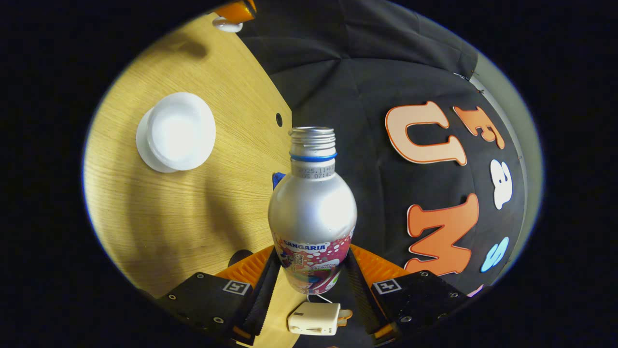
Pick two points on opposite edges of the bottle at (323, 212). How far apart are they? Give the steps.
Real size ≈ 5.7 cm
Edges: (271, 197), (356, 222)
Size in the image = √((356 - 271)² + (222 - 197)²) = 89 px
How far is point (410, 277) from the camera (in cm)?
6.1
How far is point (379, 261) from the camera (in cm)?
9.7
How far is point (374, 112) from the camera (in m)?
0.419
